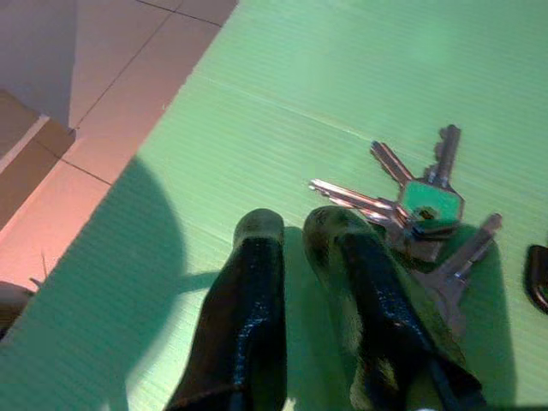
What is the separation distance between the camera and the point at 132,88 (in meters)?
0.869

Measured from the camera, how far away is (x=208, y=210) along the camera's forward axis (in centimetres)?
13.2

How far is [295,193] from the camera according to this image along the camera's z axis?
0.131 metres

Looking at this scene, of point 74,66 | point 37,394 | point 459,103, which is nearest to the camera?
point 37,394

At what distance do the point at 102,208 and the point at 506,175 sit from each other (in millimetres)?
154

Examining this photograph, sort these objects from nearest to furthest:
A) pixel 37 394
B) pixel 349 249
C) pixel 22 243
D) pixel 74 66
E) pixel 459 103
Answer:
pixel 349 249 → pixel 37 394 → pixel 459 103 → pixel 22 243 → pixel 74 66

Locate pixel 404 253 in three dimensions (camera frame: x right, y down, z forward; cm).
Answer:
(4.3, 1.6, 11.5)

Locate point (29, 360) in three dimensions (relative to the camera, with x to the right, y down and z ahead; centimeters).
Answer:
(-8.2, 5.2, 11.6)

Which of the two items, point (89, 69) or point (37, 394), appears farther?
point (89, 69)

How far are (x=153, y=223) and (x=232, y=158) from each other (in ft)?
0.129

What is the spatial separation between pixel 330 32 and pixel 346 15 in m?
0.013

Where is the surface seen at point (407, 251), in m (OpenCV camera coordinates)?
(0.044, 0.016, 0.115)

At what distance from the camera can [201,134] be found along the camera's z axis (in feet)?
0.479

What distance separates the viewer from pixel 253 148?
0.461 feet

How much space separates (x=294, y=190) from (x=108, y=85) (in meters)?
0.917

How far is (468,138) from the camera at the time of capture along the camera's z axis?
0.435 ft

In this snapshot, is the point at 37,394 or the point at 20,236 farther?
the point at 20,236

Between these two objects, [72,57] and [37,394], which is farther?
[72,57]

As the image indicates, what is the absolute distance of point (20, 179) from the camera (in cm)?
80.6

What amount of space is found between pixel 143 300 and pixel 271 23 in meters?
0.136

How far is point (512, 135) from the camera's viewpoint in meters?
0.131

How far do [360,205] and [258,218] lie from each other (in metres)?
0.040

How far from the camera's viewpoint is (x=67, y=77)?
902mm
